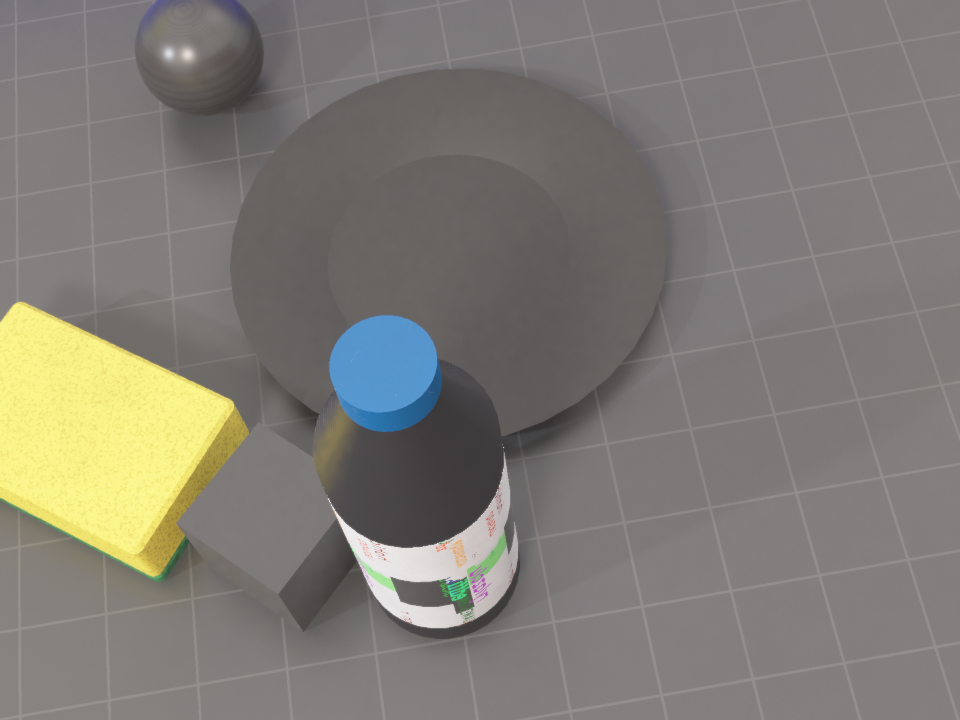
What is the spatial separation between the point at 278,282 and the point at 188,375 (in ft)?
0.18

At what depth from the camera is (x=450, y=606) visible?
494mm

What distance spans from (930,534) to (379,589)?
0.689 ft

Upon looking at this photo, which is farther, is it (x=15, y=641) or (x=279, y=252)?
(x=279, y=252)

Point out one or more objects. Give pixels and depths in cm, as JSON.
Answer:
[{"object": "sponge", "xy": [105, 440], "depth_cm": 53.7}, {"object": "plate", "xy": [454, 237], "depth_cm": 60.4}]

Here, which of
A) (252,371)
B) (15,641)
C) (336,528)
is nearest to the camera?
(336,528)

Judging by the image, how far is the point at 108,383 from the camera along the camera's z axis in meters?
0.55

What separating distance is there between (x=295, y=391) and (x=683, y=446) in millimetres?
156

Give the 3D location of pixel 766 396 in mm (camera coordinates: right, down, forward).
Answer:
(115, 15, 564)

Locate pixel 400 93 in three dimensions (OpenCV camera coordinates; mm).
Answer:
(-36, -119, 629)

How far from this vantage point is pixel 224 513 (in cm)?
50.7

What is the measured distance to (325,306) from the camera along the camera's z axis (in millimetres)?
591

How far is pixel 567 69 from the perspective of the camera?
645mm

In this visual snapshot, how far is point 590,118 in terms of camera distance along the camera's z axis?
614mm

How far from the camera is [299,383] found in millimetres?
567

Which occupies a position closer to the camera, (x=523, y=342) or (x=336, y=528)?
(x=336, y=528)

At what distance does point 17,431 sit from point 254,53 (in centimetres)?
19.7

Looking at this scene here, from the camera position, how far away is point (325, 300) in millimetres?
592
